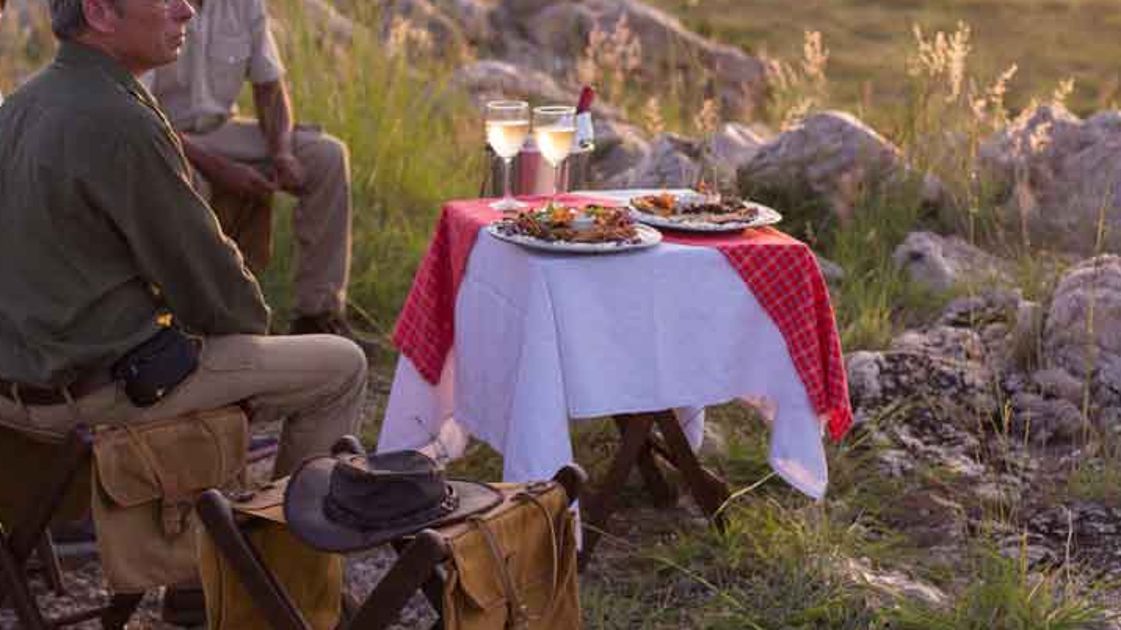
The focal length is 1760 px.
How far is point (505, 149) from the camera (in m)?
4.699
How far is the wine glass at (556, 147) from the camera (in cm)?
468.8
